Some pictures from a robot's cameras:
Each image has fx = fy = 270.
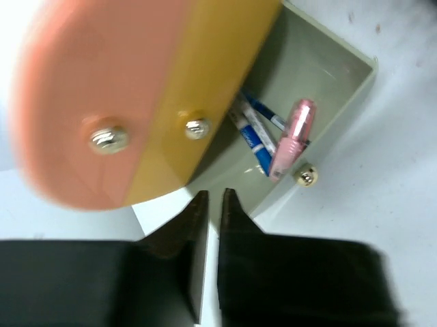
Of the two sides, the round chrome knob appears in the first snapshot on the left.
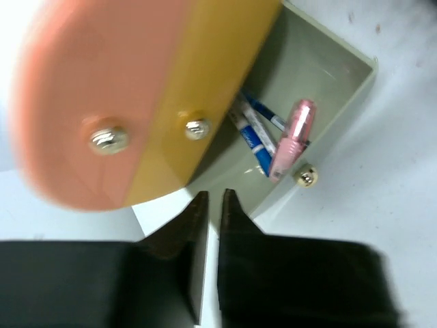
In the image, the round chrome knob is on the left.
